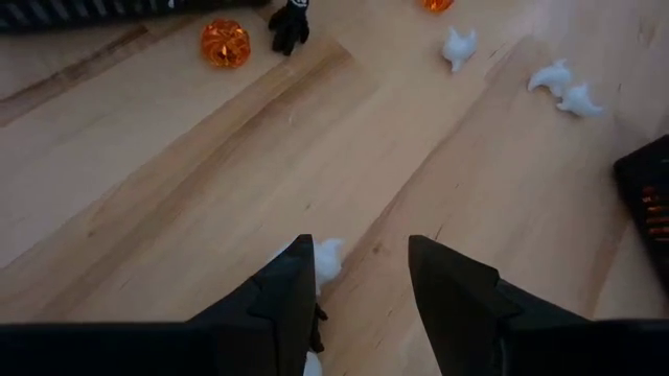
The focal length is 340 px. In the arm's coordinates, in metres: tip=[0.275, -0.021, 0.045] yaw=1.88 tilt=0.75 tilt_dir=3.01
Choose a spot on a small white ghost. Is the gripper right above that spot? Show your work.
Small white ghost: at (329, 257)
Going straight down, the gripper lands at: (325, 263)
Gap right in the picture ≈ 0.002 m
Gap up in the picture ≈ 0.003 m
Picture right, in the arm's axes = (cos(yaw), sin(yaw)) = (cos(1.88), sin(1.88)) = (-0.304, 0.953)
Picture up, in the arm's axes = (-sin(yaw), cos(yaw)) = (-0.953, -0.304)
Move = gap right * picture right + gap up * picture up = 0.002 * (-0.304, 0.953) + 0.003 * (-0.953, -0.304) = (-0.003, 0.001) m
Goal = tip + move = (0.275, -0.021) + (-0.003, 0.001) = (0.272, -0.020) m
Length of the move = sqrt((-0.003)^2 + 0.001^2) = 0.003 m
Lined up (within 0.02 m)? 0.003 < 0.02, so yes
